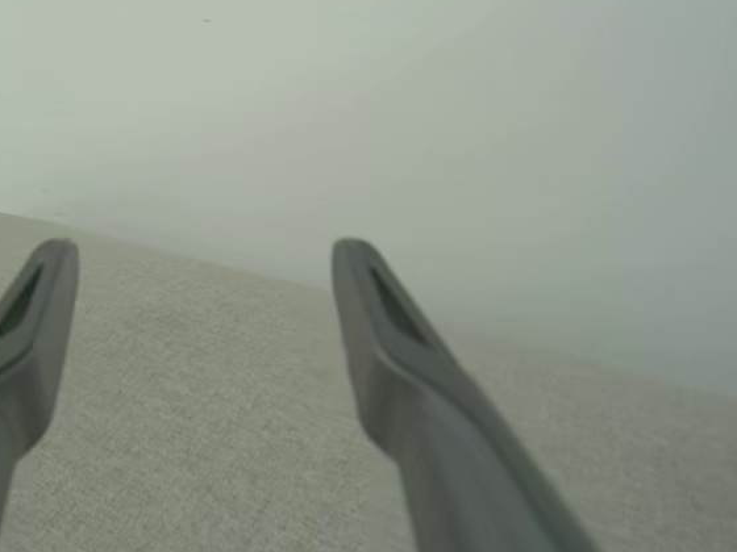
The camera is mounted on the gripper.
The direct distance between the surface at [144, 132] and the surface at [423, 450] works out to 26 inches.
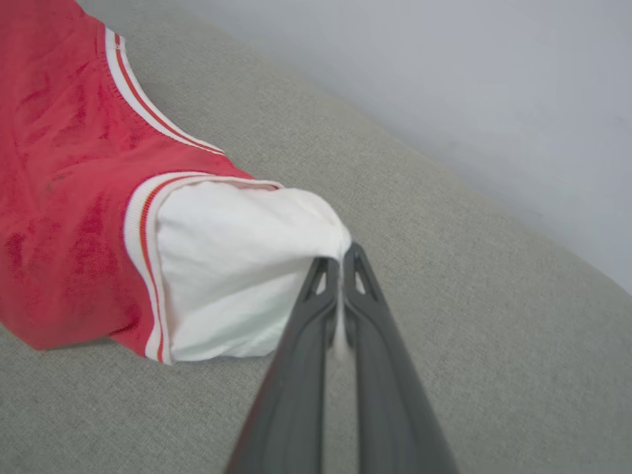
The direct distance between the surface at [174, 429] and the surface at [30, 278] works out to 5 inches.
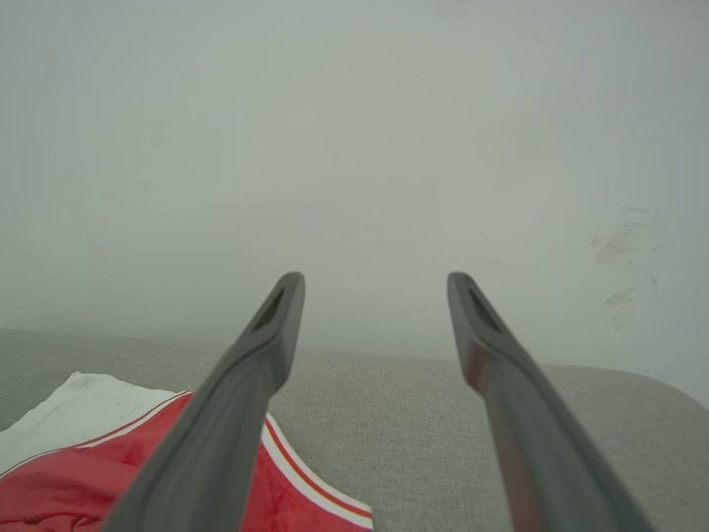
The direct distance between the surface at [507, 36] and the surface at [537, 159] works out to 7 inches.
